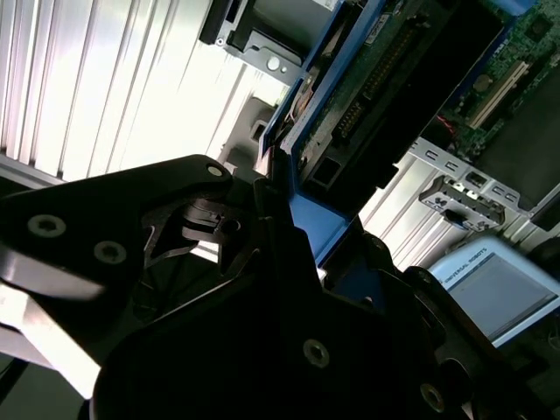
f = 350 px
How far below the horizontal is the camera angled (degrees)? 59
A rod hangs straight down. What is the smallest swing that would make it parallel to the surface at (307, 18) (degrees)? 89
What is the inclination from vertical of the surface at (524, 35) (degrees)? 88
